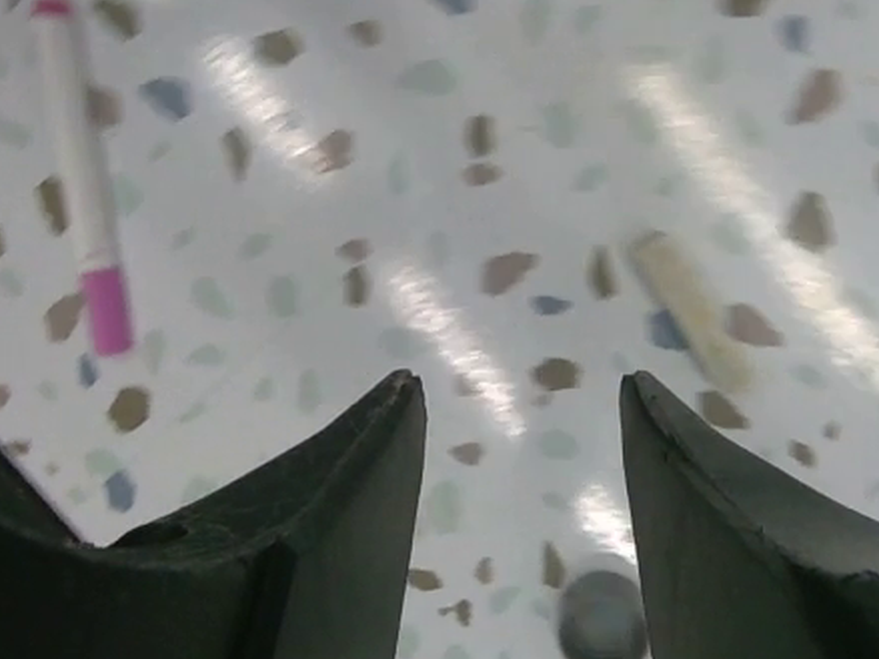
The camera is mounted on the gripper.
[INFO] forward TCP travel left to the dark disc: 5mm.
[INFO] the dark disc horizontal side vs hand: Right.
